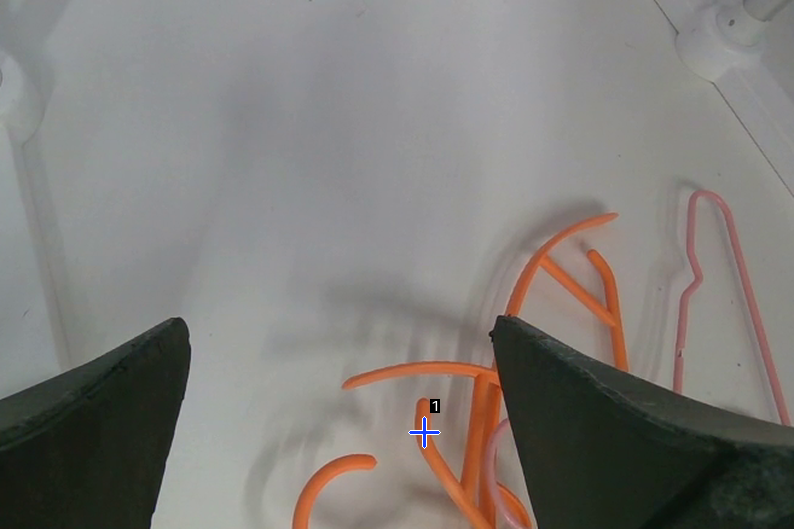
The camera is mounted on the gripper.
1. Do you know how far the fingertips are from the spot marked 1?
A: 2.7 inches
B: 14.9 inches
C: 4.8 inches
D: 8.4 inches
C: 4.8 inches
